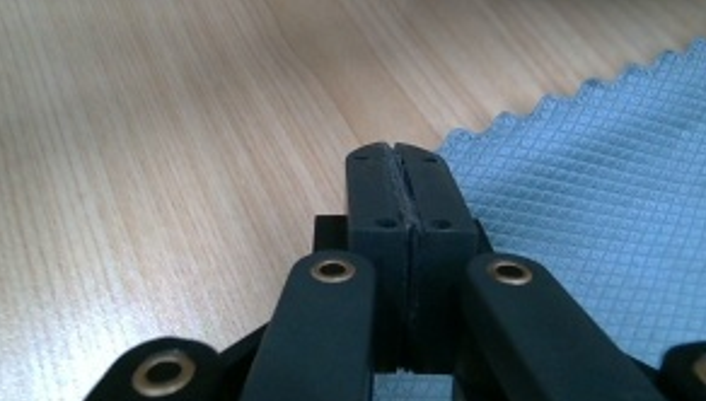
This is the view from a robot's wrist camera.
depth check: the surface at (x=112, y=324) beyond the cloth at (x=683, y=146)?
No

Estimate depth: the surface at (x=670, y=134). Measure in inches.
5.9

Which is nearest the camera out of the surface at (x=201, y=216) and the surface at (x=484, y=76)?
surface at (x=201, y=216)

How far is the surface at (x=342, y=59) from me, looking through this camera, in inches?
6.1

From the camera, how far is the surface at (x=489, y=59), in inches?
6.3

